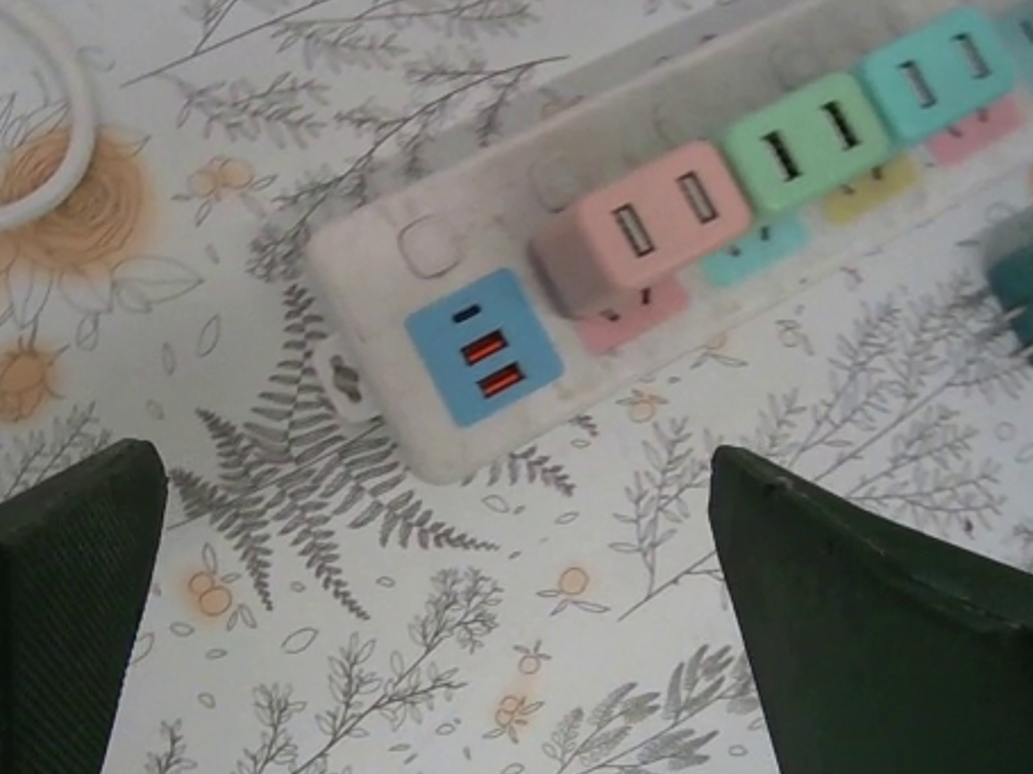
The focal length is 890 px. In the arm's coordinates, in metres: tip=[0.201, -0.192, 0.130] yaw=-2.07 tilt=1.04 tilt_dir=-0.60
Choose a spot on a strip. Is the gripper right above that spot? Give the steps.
Strip: pixel (371, 266)
Where the gripper would land: (374, 476)
Error right in the picture ≈ -0.004 m
Error up in the picture ≈ 0.056 m
Picture right, in the arm's axes = (cos(yaw), sin(yaw)) = (cos(-2.07), sin(-2.07)) = (-0.479, -0.878)
Picture up, in the arm's axes = (-sin(yaw), cos(yaw)) = (0.878, -0.479)
Move = error right · picture right + error up · picture up = -0.004 · (-0.479, -0.878) + 0.056 · (0.878, -0.479) = (0.051, -0.023) m
Goal = tip + move = (0.201, -0.192) + (0.051, -0.023) = (0.252, -0.215) m
Distance to move = √(0.051² + (-0.023)²) = 0.056 m
Lined up (within 0.02 m)? 0.056 ≥ 0.02, so no
